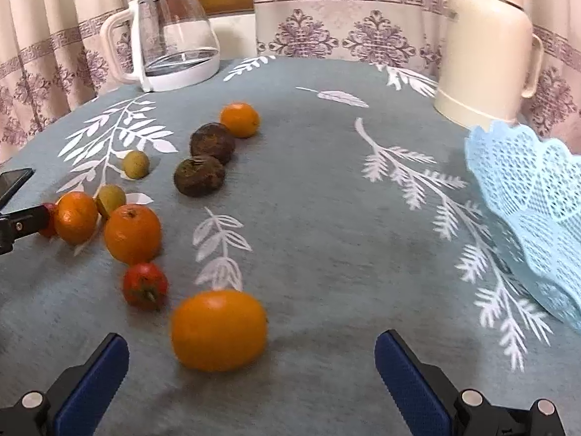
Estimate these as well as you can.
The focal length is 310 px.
<question>Counting items across the picture from one side, which side, right or left, should you count from for the phone to be counted after the oval orange fruit at (219, 330)?</question>
<answer>Right</answer>
<question>If the phone were pushed straight toward the oval orange fruit at (219, 330), which way would it move from the camera's view, left or right?</question>
<answer>Right</answer>
<question>Suppose the jug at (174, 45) and a cup placed at the exact middle of the image trade positions. Which way does the cup travel, left or right?</question>
<answer>Left</answer>
<question>Should someone behind the camera, looking the same way, grab the jug with their left or right hand to avoid reaching across their body?</question>
<answer>Left</answer>
